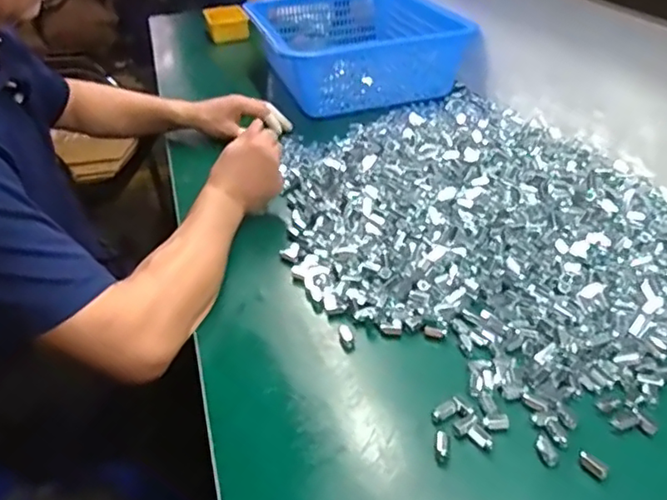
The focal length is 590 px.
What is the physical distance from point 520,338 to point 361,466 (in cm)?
20.1

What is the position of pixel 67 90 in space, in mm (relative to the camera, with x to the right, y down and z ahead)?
(-432, -260, 965)

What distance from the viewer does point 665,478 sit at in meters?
0.45

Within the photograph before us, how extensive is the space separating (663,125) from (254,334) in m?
0.56

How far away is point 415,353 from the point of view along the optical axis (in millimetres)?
572

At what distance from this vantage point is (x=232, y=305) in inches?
25.95

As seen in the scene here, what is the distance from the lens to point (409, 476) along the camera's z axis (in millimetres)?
471

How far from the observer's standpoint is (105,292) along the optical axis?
0.55 meters

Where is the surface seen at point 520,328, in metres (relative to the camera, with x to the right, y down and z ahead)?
(0.184, 0.077, 0.578)

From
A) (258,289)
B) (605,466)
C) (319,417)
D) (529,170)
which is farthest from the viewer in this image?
(529,170)

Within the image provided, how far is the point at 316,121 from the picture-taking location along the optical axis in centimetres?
106.3

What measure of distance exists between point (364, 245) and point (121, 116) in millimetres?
540

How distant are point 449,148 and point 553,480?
457 millimetres

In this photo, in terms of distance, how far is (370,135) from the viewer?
890 mm

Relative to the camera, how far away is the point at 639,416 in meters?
0.49

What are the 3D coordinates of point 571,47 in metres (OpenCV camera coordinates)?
(0.373, -0.317, 0.916)

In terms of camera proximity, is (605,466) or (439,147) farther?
(439,147)

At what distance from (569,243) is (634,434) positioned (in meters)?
0.24

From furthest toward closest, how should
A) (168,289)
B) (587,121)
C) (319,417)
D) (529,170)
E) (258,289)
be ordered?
(587,121)
(529,170)
(258,289)
(168,289)
(319,417)

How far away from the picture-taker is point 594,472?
45.4 cm

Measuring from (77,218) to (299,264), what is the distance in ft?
1.16

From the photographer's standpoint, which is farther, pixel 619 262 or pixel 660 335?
pixel 619 262

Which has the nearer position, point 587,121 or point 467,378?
point 467,378
